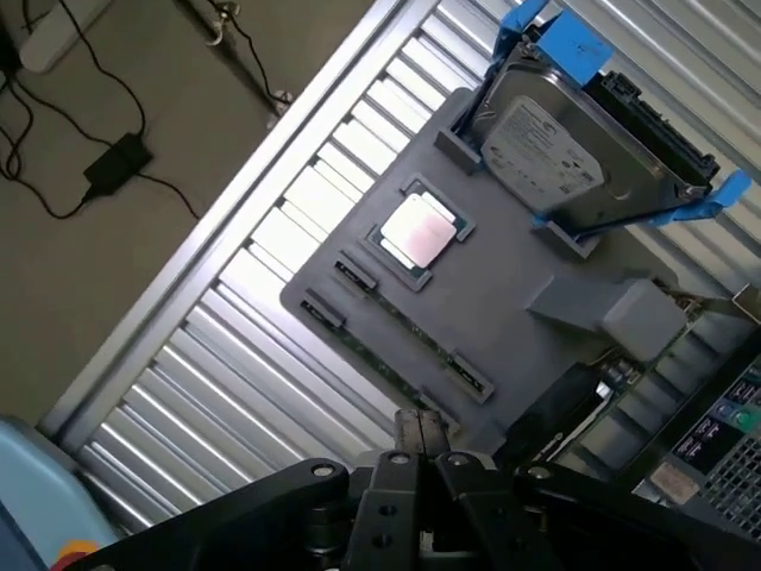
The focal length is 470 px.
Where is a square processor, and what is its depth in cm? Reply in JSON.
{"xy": [419, 231], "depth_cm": 32.5}
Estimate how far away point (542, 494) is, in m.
0.10
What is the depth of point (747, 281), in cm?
34.3
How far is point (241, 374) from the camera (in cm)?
35.8
